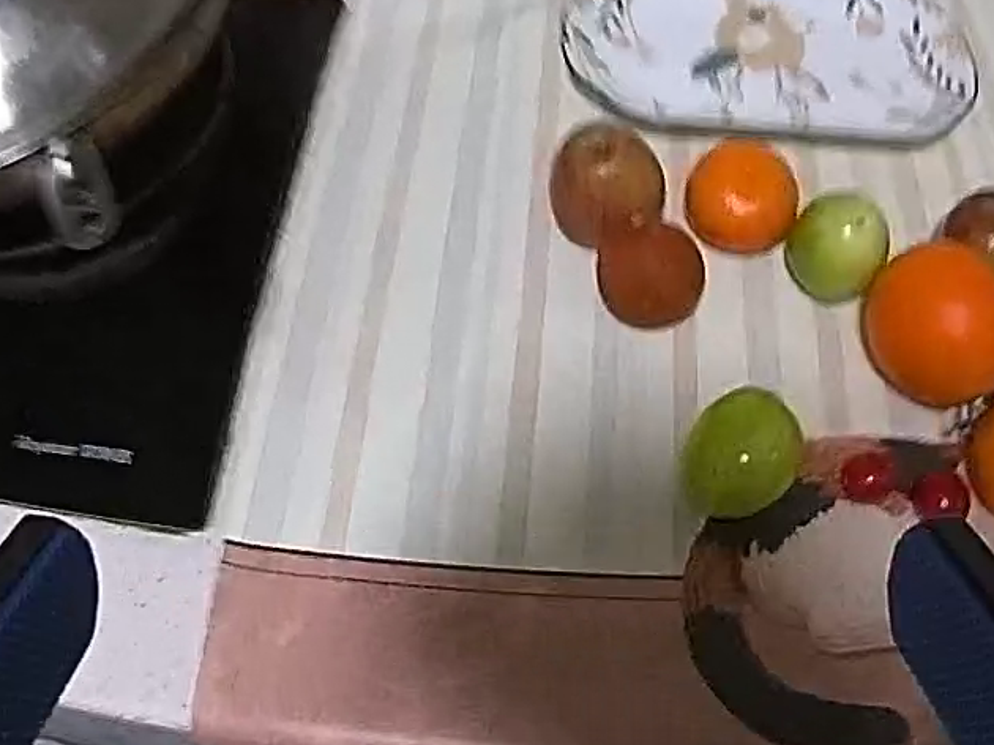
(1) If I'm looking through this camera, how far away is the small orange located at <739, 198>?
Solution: about 20.0 inches
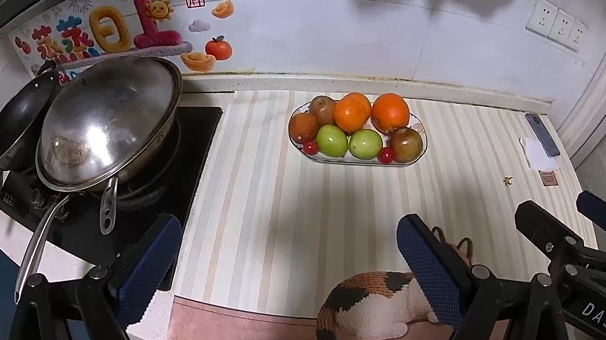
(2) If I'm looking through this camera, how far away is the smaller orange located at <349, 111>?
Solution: about 17.6 inches
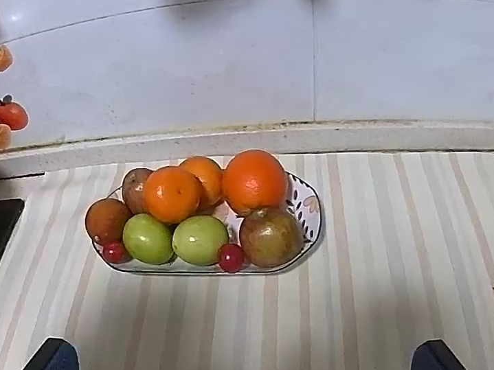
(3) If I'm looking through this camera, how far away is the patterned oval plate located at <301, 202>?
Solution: about 20.1 inches
